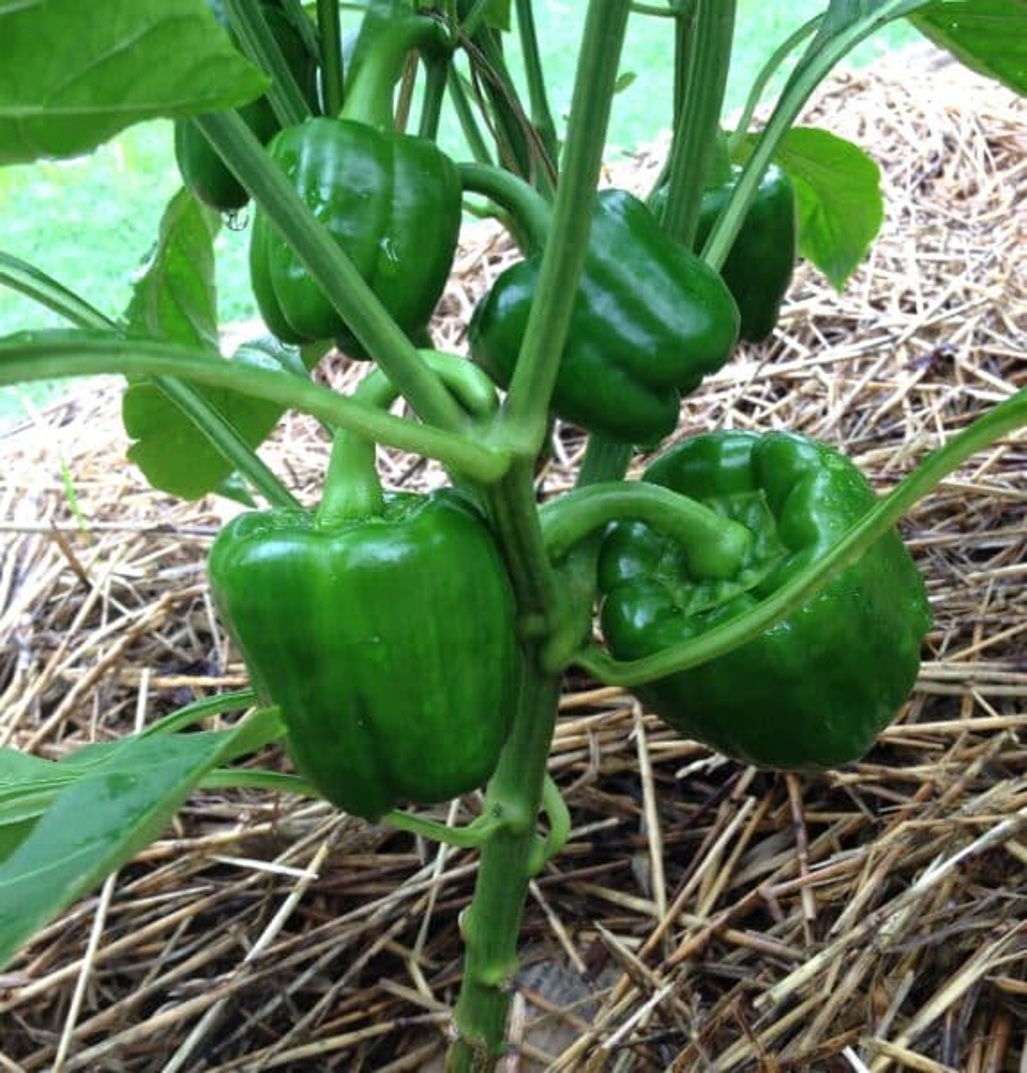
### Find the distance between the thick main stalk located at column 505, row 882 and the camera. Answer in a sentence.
From the lens, the thick main stalk located at column 505, row 882 is about 60.9cm away.

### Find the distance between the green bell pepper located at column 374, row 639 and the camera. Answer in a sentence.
From the lens, the green bell pepper located at column 374, row 639 is about 52.8cm away.

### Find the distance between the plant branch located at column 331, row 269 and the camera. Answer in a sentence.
From the lens, the plant branch located at column 331, row 269 is about 49.0cm away.

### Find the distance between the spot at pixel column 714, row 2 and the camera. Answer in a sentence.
From the lens, the spot at pixel column 714, row 2 is about 54.6cm away.

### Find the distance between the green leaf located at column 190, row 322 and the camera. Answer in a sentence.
From the lens, the green leaf located at column 190, row 322 is about 73.9cm away.

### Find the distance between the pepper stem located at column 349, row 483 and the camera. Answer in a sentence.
From the lens, the pepper stem located at column 349, row 483 is about 54.8cm away.

